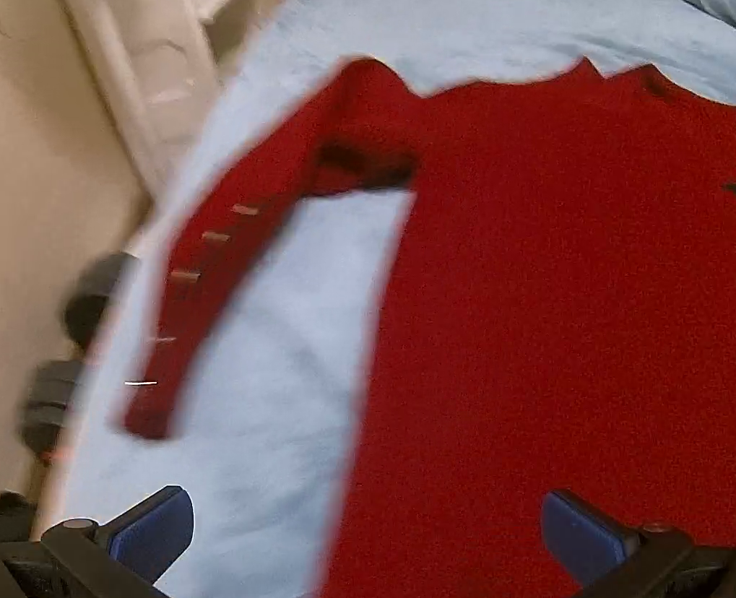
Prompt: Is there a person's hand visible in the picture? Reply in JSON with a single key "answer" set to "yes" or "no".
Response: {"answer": "no"}

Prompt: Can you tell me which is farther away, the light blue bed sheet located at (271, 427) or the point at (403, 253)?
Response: point at (403, 253)

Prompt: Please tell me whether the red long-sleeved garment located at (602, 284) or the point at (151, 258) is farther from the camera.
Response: point at (151, 258)

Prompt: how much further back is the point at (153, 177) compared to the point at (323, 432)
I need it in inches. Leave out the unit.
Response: 31.3

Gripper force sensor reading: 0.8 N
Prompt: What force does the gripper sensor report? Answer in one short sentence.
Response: The gripper force sensor reports 0.8 N.

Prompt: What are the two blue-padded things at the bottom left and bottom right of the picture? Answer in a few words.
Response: gripper fingers

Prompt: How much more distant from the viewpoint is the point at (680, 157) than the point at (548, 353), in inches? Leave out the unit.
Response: 5.1

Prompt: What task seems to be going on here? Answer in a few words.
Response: folding or arranging clothing

